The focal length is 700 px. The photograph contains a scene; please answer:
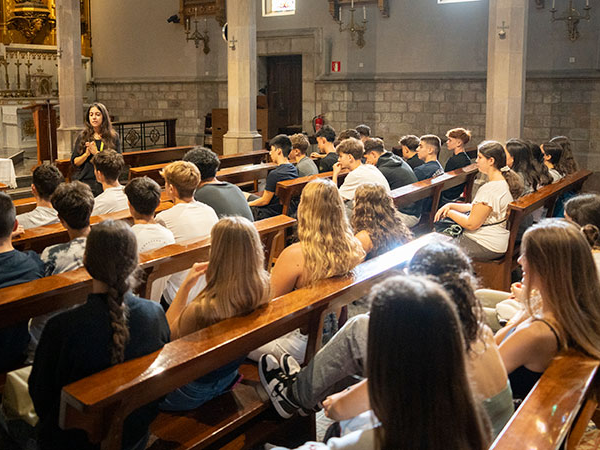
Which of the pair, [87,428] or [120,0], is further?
[120,0]

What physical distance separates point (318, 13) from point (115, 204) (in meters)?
9.61

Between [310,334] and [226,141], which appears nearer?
[310,334]

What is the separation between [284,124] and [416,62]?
3.21m

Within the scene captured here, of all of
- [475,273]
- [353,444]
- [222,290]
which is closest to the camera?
[353,444]

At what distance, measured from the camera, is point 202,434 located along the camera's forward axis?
2.49m

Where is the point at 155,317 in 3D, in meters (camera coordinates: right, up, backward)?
(-0.49, -0.31, -2.36)

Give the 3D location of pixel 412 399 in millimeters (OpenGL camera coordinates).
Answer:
(236, -367, -1484)

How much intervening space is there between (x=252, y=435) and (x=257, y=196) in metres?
4.50

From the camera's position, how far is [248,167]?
7.13m

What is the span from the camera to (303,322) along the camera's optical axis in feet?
9.12

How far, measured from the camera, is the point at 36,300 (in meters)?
2.63

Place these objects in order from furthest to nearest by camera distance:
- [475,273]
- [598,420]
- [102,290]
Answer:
[475,273] > [598,420] > [102,290]

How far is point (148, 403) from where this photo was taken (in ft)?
7.11

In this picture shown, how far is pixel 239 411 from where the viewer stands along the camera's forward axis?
8.74 ft

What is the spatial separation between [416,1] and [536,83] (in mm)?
2577

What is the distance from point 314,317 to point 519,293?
3.01ft

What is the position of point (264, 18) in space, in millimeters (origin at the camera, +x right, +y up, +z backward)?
(-725, 4200, -14216)

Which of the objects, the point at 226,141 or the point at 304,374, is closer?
the point at 304,374

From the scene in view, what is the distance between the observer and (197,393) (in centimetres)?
266

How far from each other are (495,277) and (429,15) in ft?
27.2

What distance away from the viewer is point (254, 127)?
1099 centimetres

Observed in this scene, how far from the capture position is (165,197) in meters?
6.34
